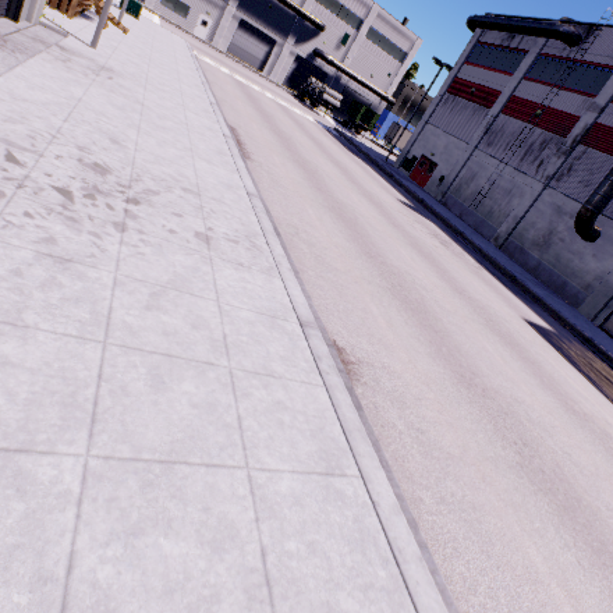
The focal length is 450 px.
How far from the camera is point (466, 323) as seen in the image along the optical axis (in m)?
11.6

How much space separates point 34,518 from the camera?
2943mm

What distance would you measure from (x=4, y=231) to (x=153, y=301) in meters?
1.67

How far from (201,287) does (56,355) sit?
2247 millimetres

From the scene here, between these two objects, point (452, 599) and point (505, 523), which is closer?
point (452, 599)

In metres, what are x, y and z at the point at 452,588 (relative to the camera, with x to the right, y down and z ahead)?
(1.40, 2.65, 4.38)

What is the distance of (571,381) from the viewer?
12270 mm

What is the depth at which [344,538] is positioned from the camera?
390cm

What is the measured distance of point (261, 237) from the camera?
856 centimetres

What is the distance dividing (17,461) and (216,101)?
67.4ft

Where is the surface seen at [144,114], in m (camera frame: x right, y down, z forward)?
(-4.16, -4.99, 11.50)

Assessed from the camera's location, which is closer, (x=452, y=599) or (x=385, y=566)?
(x=385, y=566)

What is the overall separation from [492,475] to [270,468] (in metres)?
3.77

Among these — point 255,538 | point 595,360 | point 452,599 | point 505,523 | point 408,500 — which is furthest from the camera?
point 595,360

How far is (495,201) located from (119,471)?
31398 millimetres

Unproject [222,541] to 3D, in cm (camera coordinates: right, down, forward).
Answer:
(-58, 164, 338)

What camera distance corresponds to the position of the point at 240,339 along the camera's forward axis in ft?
18.0

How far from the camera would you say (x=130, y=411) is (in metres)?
3.90

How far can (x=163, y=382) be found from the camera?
4334 mm

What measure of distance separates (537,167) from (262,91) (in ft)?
78.9

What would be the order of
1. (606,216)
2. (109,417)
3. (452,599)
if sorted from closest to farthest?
(109,417)
(452,599)
(606,216)

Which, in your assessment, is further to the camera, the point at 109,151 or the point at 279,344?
the point at 109,151

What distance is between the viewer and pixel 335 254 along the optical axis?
10.9 metres
